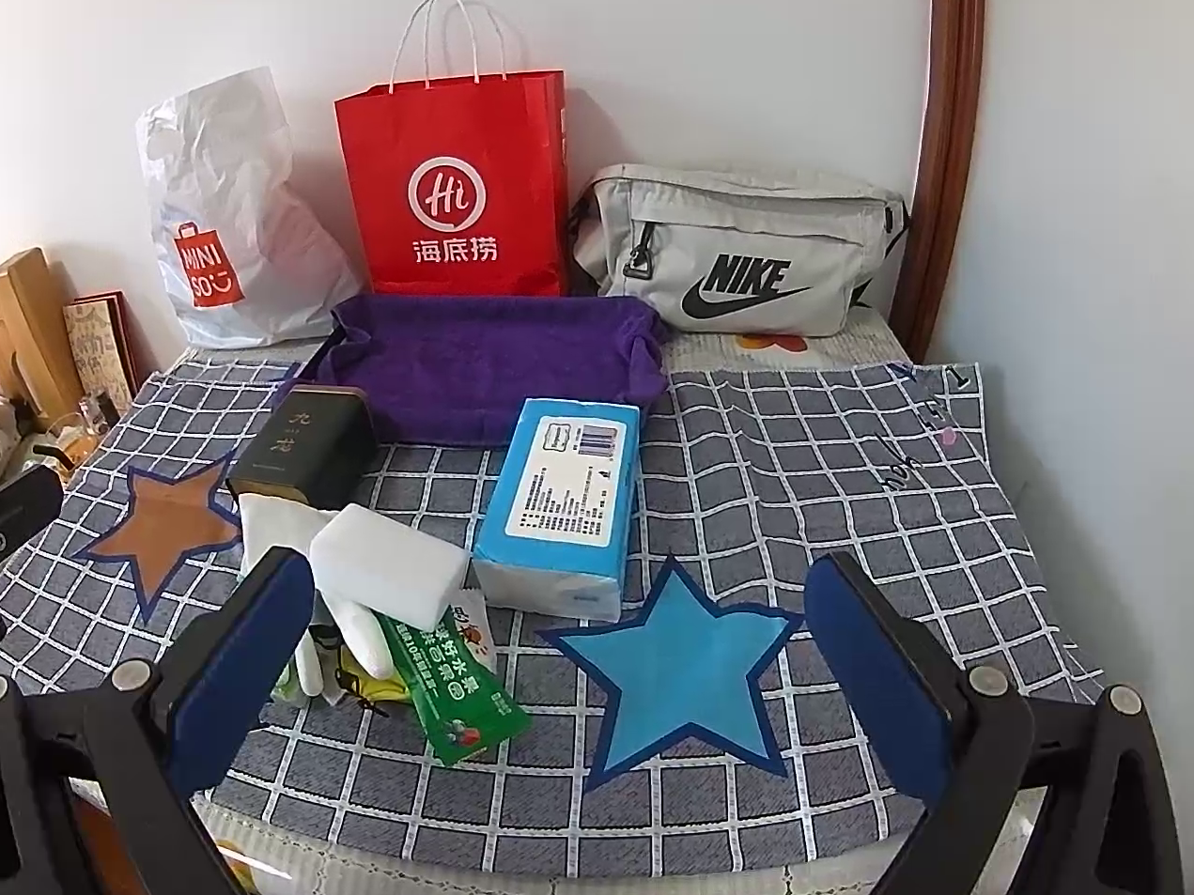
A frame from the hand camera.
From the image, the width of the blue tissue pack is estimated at 9.1 cm.
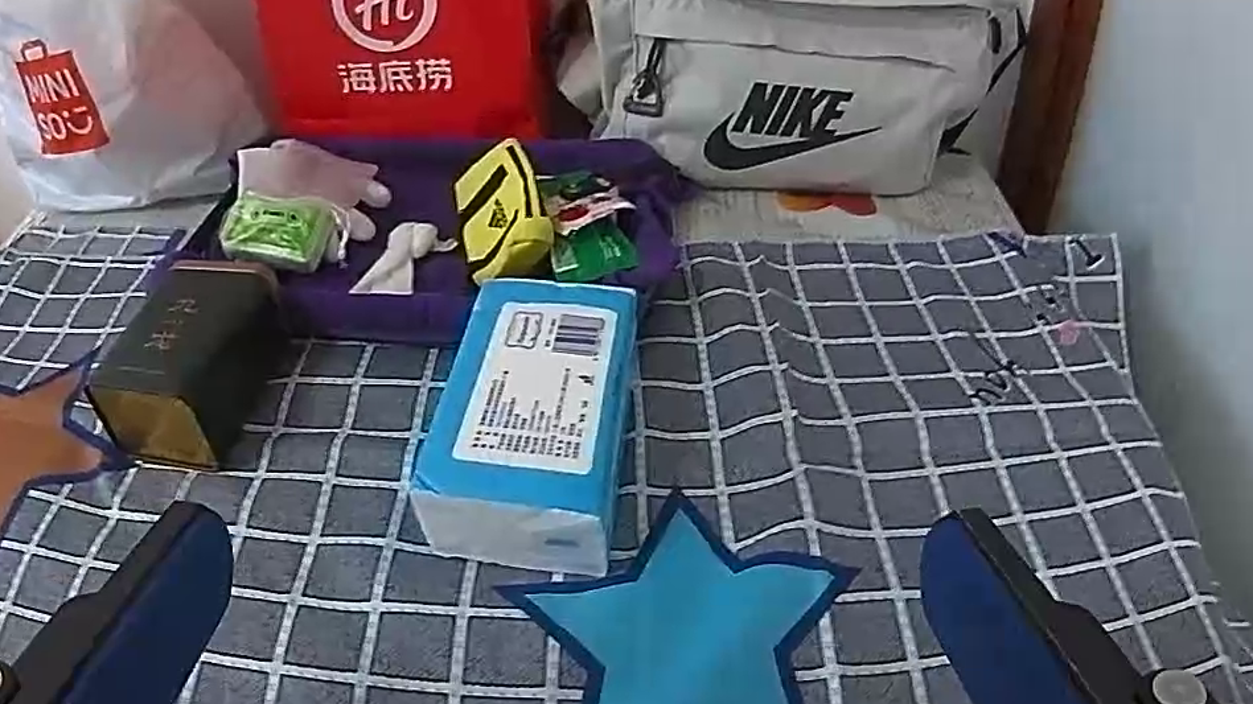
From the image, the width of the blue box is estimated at 9.2 cm.
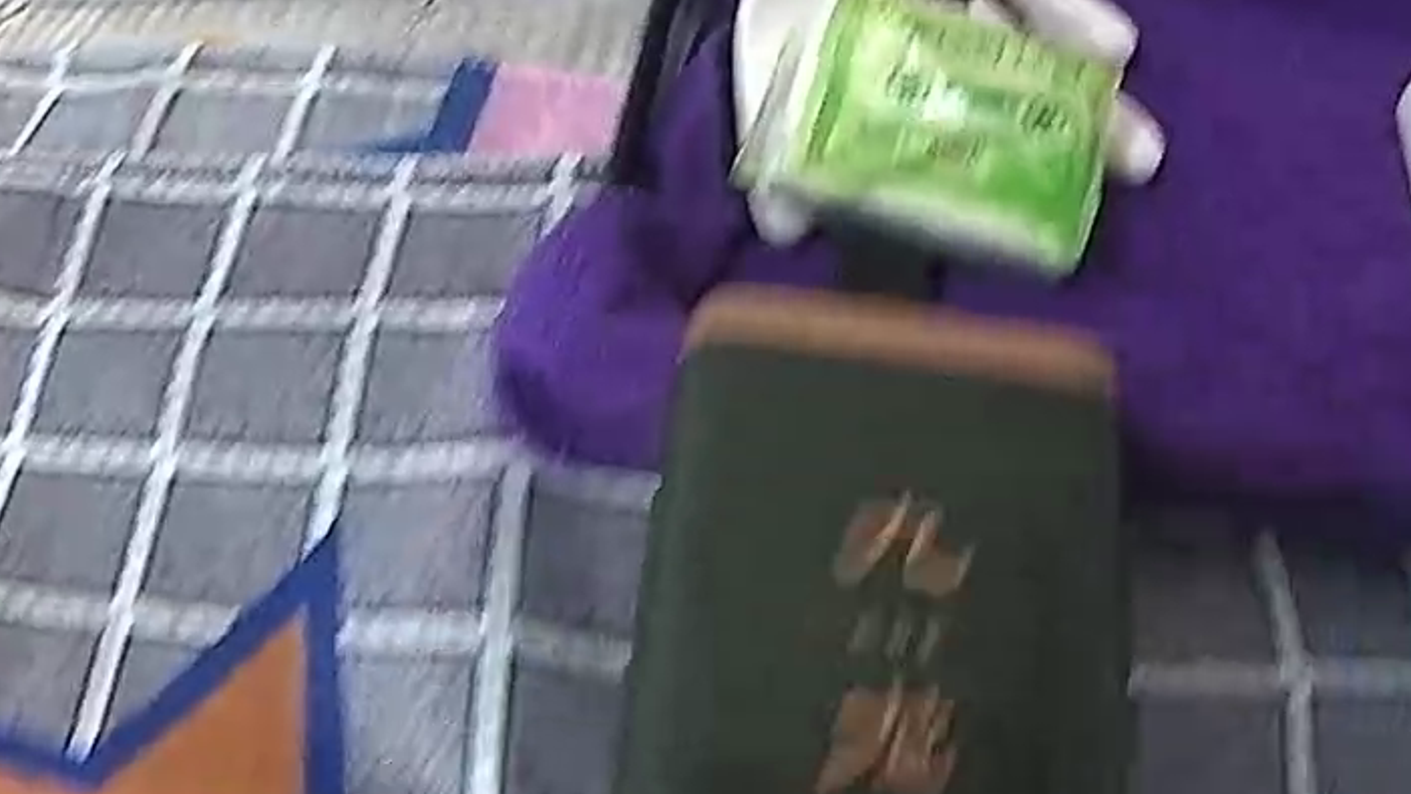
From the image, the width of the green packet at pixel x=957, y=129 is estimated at 7.5 cm.
